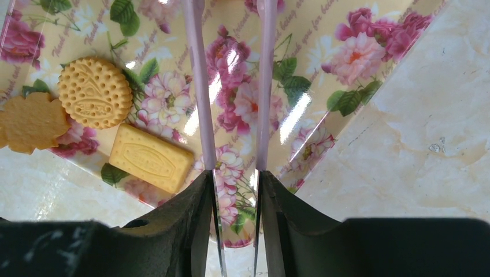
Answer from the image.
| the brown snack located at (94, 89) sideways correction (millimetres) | 95 to the left |
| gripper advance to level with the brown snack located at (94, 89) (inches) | 2.0 |
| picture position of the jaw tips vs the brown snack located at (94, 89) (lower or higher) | lower |
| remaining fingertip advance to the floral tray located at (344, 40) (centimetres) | 6.6 |
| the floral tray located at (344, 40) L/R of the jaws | right |
